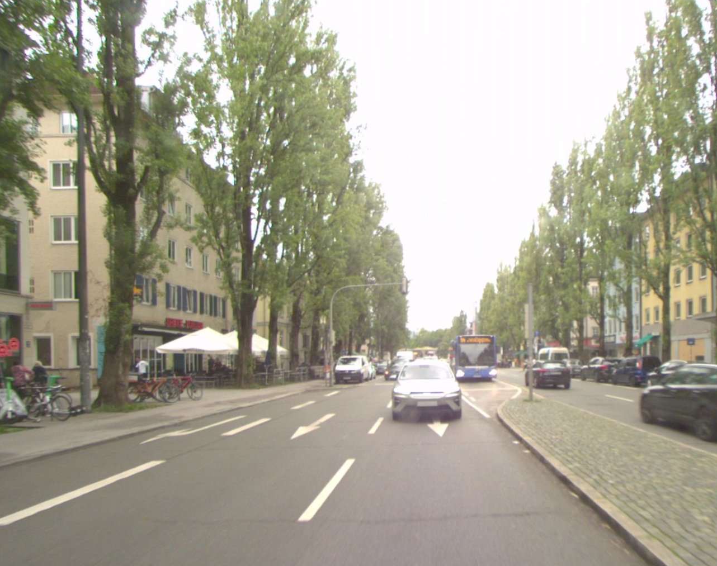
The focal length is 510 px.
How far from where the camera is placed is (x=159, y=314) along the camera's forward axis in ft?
110

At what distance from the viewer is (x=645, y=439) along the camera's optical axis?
834 centimetres

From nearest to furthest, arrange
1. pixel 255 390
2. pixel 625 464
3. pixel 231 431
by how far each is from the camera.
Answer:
pixel 625 464 → pixel 231 431 → pixel 255 390

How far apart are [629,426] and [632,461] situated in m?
5.20

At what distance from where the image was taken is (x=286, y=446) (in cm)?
995

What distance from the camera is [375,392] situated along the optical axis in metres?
24.7

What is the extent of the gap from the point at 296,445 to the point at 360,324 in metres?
52.3

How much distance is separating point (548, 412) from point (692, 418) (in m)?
4.82

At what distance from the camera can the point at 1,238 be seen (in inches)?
499

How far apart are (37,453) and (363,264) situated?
118 feet

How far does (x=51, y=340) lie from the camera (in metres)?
35.4

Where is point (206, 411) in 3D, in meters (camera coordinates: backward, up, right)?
(-17.72, -4.42, -5.00)

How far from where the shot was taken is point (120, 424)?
47.7 feet

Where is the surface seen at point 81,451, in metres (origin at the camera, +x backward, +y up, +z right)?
(-10.56, -3.37, -5.36)

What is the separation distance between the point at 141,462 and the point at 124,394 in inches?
378

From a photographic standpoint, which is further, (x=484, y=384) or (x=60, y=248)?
(x=60, y=248)

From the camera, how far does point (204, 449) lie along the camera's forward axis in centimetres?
1004

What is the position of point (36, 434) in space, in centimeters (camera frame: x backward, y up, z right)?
(-1275, -364, -740)

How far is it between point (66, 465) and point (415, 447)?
6143mm

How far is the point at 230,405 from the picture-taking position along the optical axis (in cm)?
1932

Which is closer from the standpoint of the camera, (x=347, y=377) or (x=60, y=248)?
(x=60, y=248)

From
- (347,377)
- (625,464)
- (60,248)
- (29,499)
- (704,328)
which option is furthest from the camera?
(704,328)
